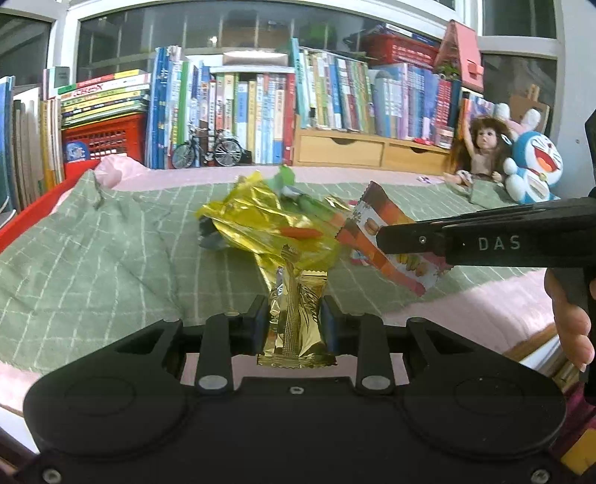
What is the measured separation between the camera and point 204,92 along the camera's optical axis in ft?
1.86

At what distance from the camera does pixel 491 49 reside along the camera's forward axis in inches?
26.08

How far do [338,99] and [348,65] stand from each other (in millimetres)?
107

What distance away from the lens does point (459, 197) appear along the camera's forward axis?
0.57m

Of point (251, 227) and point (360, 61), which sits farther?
point (360, 61)

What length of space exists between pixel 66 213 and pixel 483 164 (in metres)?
0.94

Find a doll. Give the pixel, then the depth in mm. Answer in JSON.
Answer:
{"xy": [481, 149], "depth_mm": 632}

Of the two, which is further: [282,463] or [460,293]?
[460,293]

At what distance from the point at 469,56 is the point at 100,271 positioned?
42.60 inches

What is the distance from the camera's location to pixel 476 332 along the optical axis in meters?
0.21

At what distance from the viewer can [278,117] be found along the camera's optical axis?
64.7 centimetres

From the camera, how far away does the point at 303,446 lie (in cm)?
4.1

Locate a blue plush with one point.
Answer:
[533,164]

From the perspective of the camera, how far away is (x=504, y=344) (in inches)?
7.54

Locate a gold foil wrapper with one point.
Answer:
(298, 317)

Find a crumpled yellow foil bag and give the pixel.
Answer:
[257, 223]

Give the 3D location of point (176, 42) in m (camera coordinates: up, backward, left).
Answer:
(0.636, -0.691, 0.396)

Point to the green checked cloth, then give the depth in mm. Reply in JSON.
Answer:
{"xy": [93, 253], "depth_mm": 253}

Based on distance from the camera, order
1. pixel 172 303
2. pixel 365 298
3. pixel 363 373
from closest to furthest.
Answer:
pixel 363 373, pixel 172 303, pixel 365 298

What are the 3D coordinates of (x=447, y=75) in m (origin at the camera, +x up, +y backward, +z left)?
(0.527, -0.705, -0.498)

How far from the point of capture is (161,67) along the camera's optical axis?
1.585 ft

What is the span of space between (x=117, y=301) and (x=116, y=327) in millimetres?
31
